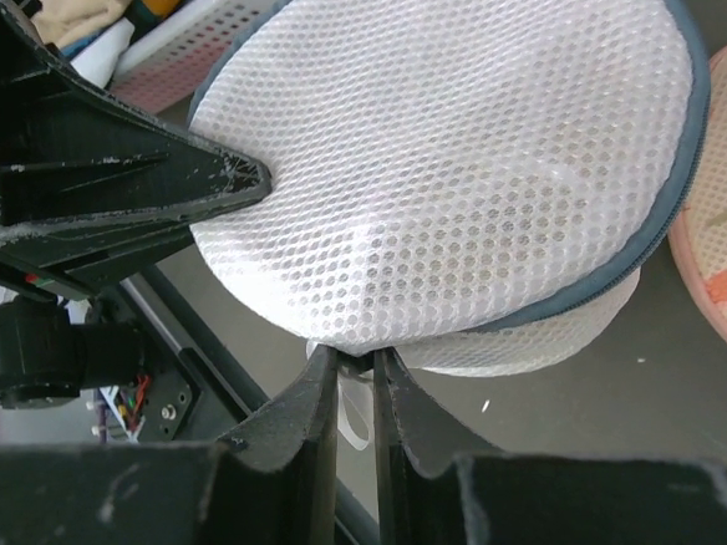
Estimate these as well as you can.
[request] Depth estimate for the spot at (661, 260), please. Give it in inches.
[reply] 10 in
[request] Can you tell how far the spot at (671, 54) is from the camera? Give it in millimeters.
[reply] 132 mm
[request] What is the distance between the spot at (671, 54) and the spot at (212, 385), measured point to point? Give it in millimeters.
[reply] 408 mm
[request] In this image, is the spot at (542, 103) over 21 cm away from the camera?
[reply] no
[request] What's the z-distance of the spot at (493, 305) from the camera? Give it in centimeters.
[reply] 13 cm
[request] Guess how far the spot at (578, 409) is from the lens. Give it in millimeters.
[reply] 263 mm
